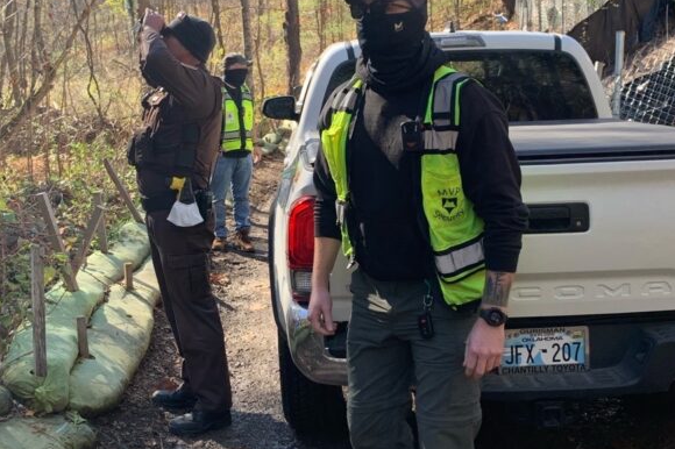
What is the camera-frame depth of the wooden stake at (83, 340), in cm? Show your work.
Opposite edges: (81, 316), (84, 359)
Actual size across the view ≈ 22.5 cm
Apparent size = sqrt((84 - 81)^2 + (359 - 316)^2) = 43 px
Focal length ≈ 820 px
Depth = focal length * actual size / apparent size = 820 * 22.5 / 43 = 429.1 cm
